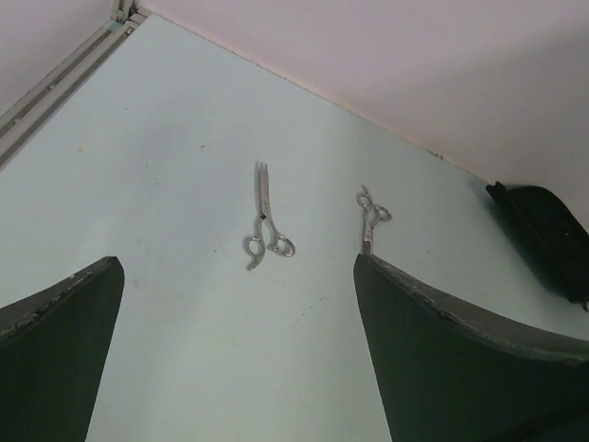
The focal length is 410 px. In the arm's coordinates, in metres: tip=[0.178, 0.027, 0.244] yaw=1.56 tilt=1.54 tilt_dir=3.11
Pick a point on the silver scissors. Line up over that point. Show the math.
Silver scissors: at (281, 245)
Spot straight below the gripper: (136, 412)
Error right in the image ≈ 0.142 m
Error up in the image ≈ 0.194 m
Image right, in the arm's axes = (cos(yaw), sin(yaw)) = (cos(1.56), sin(1.56)) = (0.011, 1.000)
Image up, in the arm's axes = (-sin(yaw), cos(yaw)) = (-1.000, 0.011)
Move = error right * image right + error up * image up = 0.142 * (0.011, 1.000) + 0.194 * (-1.000, 0.011) = (-0.192, 0.144) m
Goal = tip + move = (0.178, 0.027) + (-0.192, 0.144) = (-0.014, 0.171) m
Length of the move = sqrt((-0.192)^2 + 0.144^2) = 0.240 m
Lined up already (within 0.02 m)? 0.240 >= 0.02, so no
